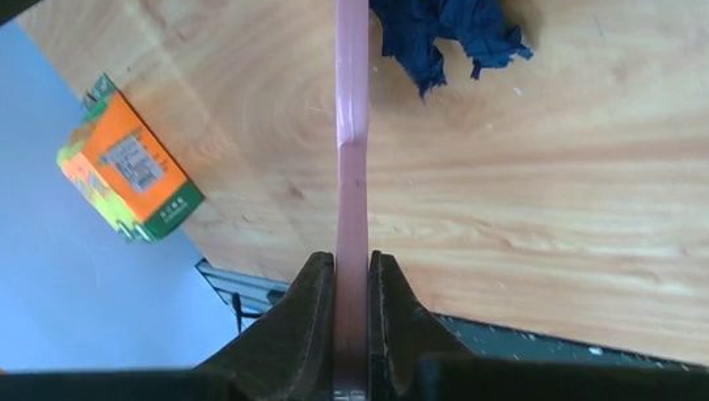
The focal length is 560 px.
Q1. Would the point at (119, 223) be farther from the viewpoint than the point at (258, 91)? Yes or no?
A1. yes

Q2. i need the depth for the point at (522, 98)
A2. roughly 0.236 metres

Q3. Quick one: depth of the point at (641, 152)?
A3. roughly 0.215 metres

